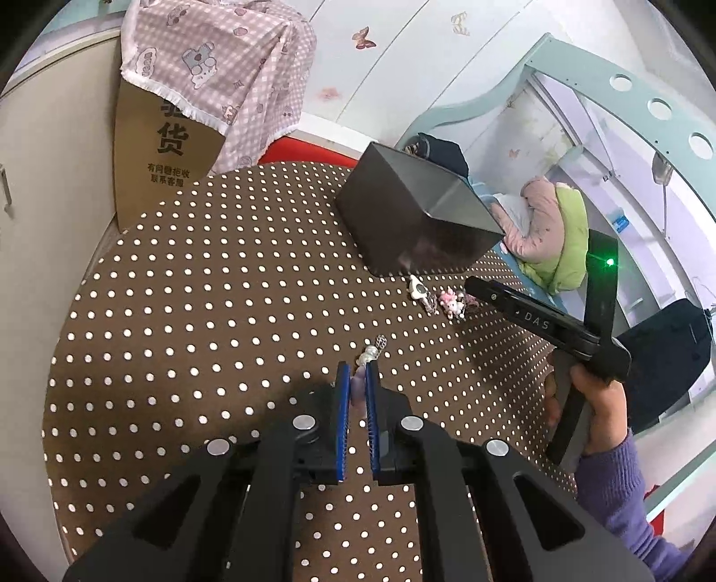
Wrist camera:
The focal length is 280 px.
Check whether the dark metal box lies at a greater depth than pixel (x=295, y=133).
No.
Locate a pearl-and-silver trinket with one point.
(x=373, y=350)
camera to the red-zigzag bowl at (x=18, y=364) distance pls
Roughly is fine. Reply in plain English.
I can't find the red-zigzag bowl in this picture.
Give the pixel coordinates of the brown white-dotted tablecloth.
(x=201, y=313)
distance from pixel (x=430, y=283) to the pale lilac-pink charm at (x=358, y=387)? Roughly is fine. Reply in plain English.
144 millimetres
